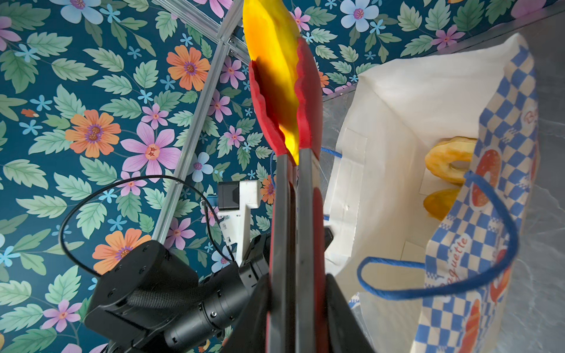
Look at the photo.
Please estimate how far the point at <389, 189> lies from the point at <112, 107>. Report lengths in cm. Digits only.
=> 64.8
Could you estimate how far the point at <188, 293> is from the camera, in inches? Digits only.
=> 7.6
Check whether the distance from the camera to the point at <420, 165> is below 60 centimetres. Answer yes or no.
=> Yes
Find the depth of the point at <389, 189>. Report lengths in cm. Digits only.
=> 30.5
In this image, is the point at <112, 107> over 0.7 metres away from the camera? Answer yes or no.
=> No
